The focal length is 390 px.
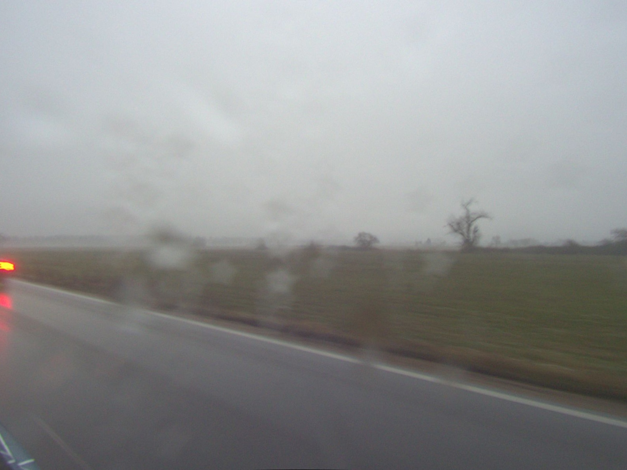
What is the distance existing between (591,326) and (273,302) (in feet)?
39.3

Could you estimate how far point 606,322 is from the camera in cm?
1331

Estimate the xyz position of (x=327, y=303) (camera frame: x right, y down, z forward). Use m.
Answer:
(0.64, 3.02, 17.85)

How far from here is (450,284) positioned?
85.2 feet

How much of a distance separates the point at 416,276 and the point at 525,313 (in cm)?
1802

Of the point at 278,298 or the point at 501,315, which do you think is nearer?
the point at 501,315

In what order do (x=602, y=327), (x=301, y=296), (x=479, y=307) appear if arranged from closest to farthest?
(x=602, y=327)
(x=479, y=307)
(x=301, y=296)

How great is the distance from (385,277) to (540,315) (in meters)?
17.2

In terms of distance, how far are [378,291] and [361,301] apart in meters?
3.99

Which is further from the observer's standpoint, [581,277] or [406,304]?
[581,277]

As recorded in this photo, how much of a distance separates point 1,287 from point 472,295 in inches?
787

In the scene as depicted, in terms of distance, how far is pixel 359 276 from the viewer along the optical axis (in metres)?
32.9

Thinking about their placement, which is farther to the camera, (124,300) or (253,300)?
(253,300)

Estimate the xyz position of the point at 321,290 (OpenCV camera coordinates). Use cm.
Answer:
(46, 307, 2204)

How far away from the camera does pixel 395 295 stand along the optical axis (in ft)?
66.0

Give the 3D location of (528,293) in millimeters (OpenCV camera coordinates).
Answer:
(11731, 3074, 21612)

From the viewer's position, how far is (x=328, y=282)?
27.1 m

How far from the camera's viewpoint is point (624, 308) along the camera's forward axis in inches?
647

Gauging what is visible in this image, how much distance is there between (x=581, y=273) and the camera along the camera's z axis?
3465cm

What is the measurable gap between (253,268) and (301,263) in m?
11.6

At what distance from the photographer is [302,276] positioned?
32.7 m

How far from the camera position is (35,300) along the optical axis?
1067cm

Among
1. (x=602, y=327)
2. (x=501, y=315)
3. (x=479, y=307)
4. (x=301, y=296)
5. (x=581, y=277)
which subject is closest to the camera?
(x=602, y=327)
